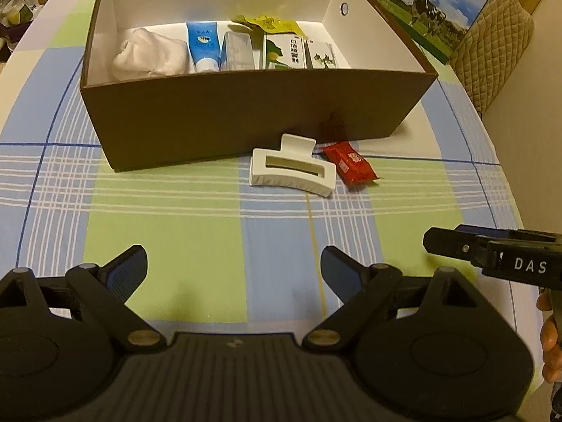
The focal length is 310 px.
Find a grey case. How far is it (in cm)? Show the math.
Position in the image: (237, 51)
Endpoints: (224, 50), (253, 50)
Span in the image = 253 - 224 = 29 px
Real span ~ 3.2 cm
Distance = focal length * real span / span in the image = 310 * 3.2 / 29 = 34.2 cm
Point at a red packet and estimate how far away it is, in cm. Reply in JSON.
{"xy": [349, 163], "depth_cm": 31.5}
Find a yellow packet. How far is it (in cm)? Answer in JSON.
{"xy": [267, 23], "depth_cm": 40.1}
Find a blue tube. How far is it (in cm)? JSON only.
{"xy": [204, 45], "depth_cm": 38.8}
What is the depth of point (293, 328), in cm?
24.8
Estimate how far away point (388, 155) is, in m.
0.359
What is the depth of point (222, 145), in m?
0.302
